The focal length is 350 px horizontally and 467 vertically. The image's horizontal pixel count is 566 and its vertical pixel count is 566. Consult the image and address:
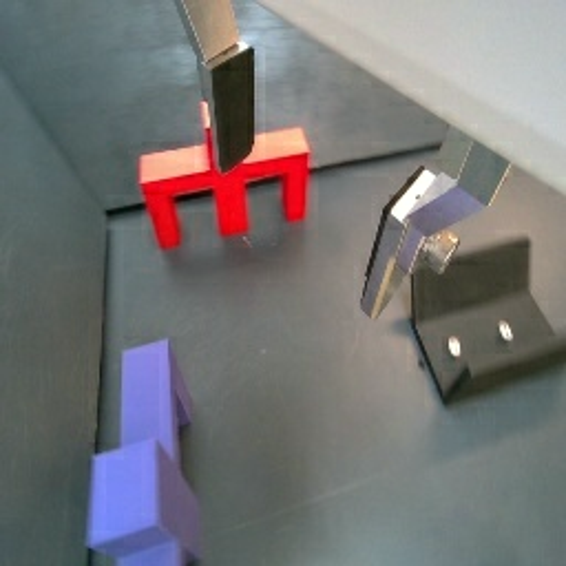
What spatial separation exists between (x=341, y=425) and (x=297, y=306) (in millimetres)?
92

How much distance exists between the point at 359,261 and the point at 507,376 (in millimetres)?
145

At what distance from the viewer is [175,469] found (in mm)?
198

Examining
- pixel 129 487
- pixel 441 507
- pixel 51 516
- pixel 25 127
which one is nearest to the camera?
pixel 129 487

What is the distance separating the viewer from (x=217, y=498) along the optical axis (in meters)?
0.25

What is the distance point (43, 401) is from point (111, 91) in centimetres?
24.5

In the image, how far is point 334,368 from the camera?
29.7 centimetres

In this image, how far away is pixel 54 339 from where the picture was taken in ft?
0.88

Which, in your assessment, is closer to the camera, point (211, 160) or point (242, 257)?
point (211, 160)

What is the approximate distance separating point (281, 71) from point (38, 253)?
278 millimetres

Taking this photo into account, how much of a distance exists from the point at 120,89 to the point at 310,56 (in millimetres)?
208

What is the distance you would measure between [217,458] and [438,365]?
19.0 centimetres

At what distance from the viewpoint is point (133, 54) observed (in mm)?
360

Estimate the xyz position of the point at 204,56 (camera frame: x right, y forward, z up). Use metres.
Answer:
(-0.024, 0.117, 0.059)

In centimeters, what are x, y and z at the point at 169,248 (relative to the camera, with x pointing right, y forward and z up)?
(-11.1, 35.8, 2.8)

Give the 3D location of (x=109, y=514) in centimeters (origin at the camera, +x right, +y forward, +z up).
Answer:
(-7.5, 15.4, -7.7)

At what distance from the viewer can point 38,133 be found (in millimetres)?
345

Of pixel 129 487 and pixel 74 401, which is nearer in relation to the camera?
pixel 129 487

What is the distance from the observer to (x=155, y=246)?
360mm

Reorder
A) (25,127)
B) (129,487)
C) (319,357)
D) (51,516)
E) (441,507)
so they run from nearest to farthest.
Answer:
(129,487), (51,516), (441,507), (319,357), (25,127)

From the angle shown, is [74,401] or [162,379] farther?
[74,401]

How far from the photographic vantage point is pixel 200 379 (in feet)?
0.96

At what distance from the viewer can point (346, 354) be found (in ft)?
0.99
